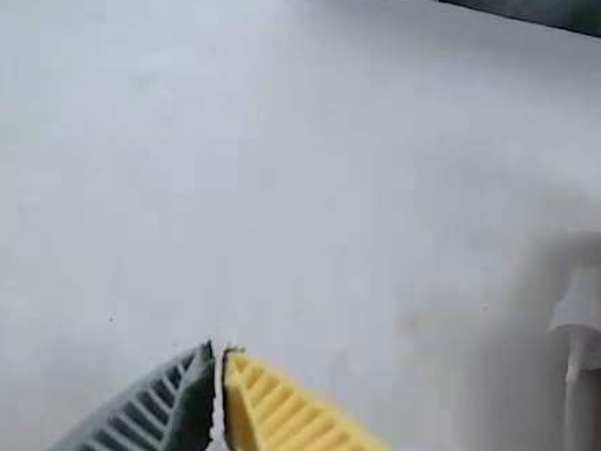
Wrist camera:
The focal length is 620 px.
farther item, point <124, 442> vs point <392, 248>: Point <392, 248>.
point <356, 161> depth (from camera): 32 centimeters.
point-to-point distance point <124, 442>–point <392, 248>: 19 centimeters.
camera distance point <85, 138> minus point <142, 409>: 21 centimeters.
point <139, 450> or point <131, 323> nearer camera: Point <139, 450>.
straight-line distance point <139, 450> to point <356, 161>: 23 centimeters.
